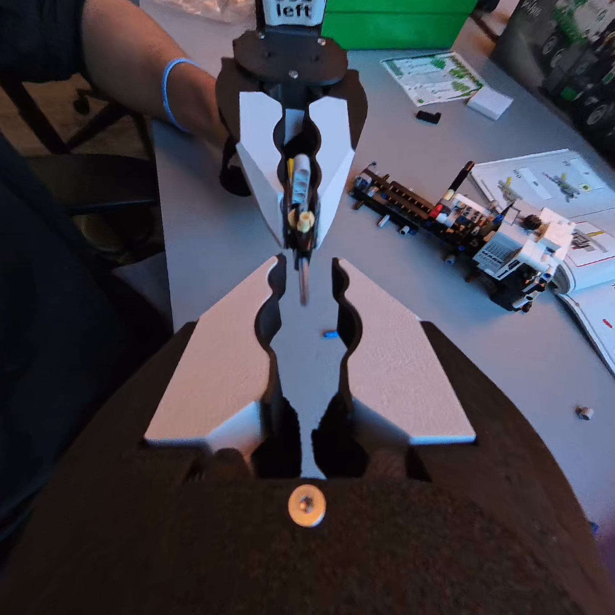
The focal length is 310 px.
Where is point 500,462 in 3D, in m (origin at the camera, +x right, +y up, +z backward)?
(0.037, -0.029, -0.060)

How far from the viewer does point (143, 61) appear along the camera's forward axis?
0.307m

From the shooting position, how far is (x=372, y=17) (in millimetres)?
426

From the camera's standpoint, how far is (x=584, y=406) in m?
0.264

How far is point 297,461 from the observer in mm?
232

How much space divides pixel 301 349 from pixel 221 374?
0.623ft

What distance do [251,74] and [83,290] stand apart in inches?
9.71

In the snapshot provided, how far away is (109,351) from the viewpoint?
1.021 ft

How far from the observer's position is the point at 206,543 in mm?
48

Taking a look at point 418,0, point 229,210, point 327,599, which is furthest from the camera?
point 418,0

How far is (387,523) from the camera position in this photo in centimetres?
4.9

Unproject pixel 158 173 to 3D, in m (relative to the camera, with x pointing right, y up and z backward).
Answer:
(-0.161, 0.147, -0.330)

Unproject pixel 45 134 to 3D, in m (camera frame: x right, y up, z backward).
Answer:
(-0.560, 0.372, -0.650)

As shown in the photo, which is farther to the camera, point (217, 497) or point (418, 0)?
point (418, 0)

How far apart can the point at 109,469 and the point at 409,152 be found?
1.408ft

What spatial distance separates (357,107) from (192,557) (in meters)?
0.219

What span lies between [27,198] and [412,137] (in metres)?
0.423

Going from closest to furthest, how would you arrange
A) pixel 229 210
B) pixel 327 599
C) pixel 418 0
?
1. pixel 327 599
2. pixel 229 210
3. pixel 418 0

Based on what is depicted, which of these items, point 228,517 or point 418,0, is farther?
point 418,0

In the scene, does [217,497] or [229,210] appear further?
[229,210]

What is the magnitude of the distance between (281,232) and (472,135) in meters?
0.400

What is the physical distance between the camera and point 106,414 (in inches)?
2.76

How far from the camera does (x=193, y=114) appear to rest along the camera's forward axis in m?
0.310
